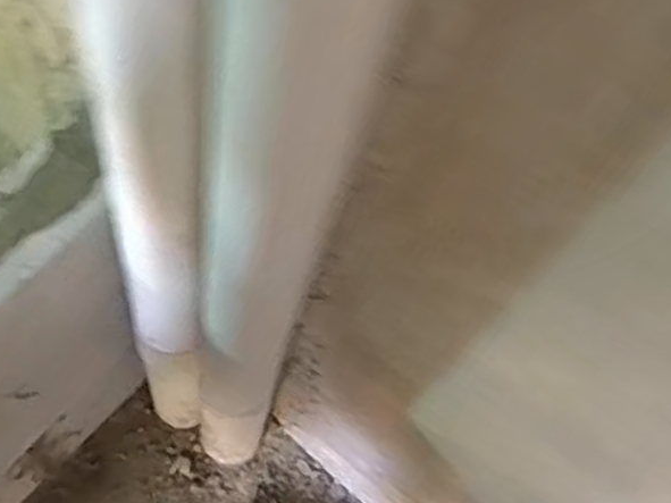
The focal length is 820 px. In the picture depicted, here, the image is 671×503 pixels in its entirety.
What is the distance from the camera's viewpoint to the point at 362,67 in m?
0.424

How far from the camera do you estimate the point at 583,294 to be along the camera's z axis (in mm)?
542

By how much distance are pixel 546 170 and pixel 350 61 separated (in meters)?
0.135

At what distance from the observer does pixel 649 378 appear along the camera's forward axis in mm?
564

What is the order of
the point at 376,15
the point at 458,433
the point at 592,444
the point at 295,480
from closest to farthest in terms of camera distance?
1. the point at 376,15
2. the point at 592,444
3. the point at 458,433
4. the point at 295,480

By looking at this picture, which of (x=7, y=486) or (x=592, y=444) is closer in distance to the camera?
(x=592, y=444)

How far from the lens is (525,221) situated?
524mm

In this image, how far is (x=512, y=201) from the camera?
52.1 centimetres

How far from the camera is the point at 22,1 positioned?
0.806 m

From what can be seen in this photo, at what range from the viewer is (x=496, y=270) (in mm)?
583

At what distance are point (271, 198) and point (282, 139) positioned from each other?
5.6cm

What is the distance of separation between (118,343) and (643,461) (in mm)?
634

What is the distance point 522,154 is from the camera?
48.8 centimetres

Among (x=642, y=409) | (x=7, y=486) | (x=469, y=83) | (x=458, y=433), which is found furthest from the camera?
(x=7, y=486)

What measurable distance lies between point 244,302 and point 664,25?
382 millimetres

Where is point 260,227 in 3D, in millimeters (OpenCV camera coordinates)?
(-51, -16, 541)

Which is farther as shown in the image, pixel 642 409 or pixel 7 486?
pixel 7 486

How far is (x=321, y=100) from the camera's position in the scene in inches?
17.21

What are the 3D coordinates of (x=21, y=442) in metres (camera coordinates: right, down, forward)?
(-0.399, 0.244, 0.980)

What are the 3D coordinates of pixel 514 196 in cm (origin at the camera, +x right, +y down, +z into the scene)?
(10.1, -3.2, 51.7)

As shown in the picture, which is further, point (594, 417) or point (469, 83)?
point (594, 417)

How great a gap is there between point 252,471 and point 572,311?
0.787m

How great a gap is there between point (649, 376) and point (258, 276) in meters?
0.261
